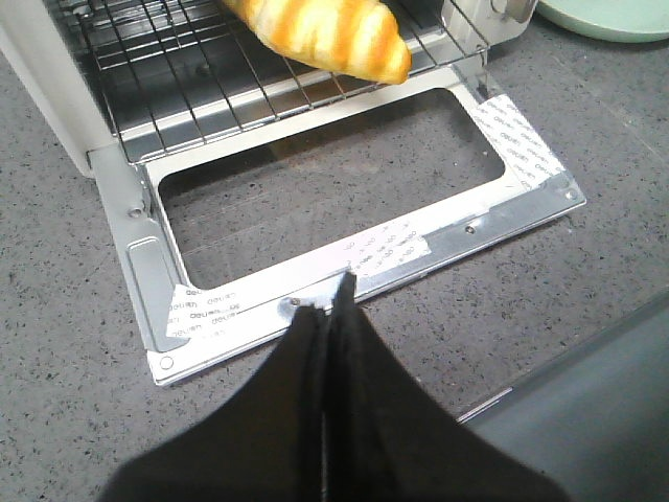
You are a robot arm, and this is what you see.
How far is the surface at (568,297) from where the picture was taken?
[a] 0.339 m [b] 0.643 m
[a] 0.339 m
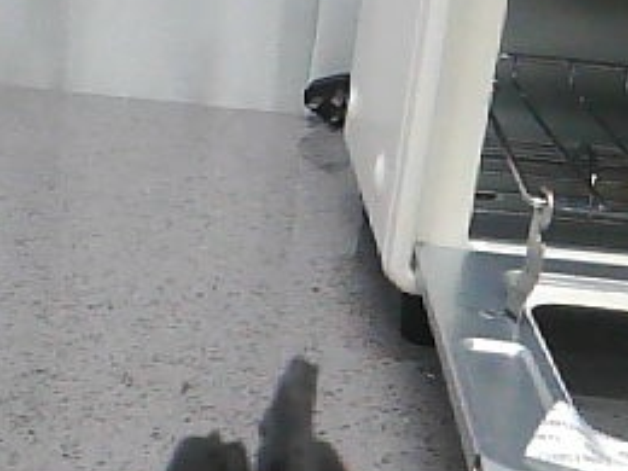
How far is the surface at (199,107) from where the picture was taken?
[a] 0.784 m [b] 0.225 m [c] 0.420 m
[a] 0.784 m
